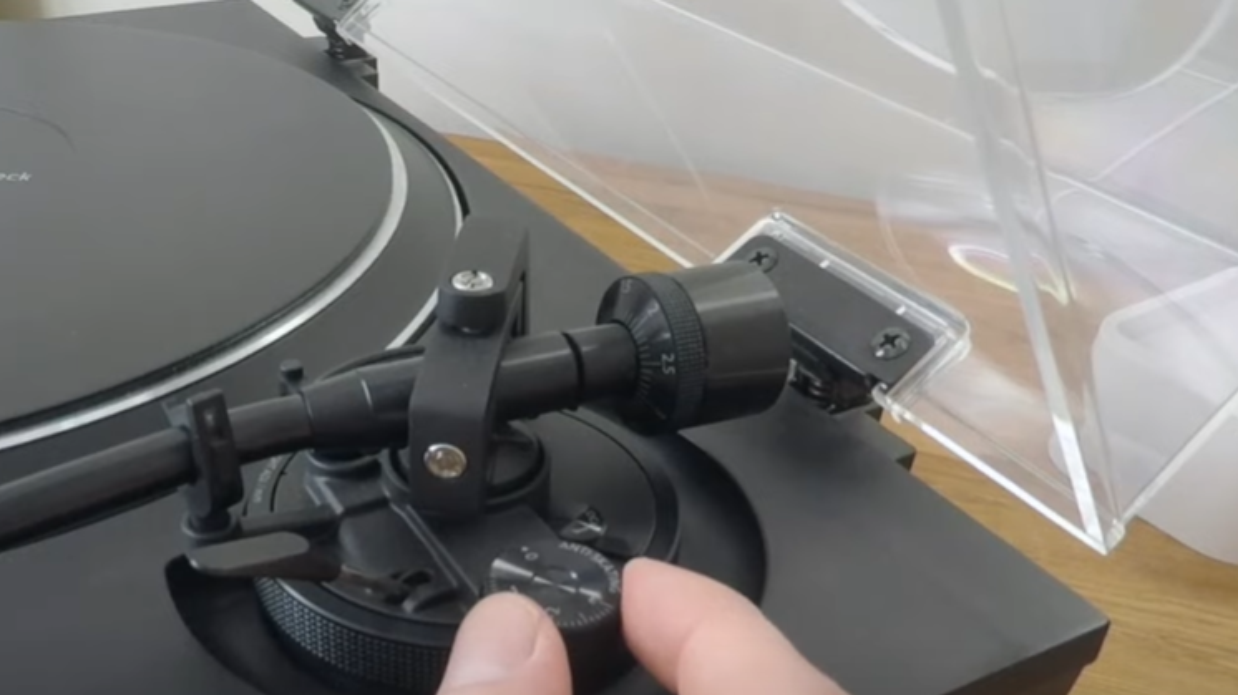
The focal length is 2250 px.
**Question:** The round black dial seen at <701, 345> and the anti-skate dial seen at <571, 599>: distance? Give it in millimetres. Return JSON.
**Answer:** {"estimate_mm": 66}

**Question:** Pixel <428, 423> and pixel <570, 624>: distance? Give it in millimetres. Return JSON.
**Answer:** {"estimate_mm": 45}

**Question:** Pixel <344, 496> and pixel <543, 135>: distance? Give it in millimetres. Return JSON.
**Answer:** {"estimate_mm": 235}

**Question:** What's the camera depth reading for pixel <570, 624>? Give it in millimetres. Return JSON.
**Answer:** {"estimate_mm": 380}

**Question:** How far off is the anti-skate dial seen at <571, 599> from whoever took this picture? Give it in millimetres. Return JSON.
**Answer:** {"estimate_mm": 384}

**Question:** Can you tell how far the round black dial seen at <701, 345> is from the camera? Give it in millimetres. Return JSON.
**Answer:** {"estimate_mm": 425}

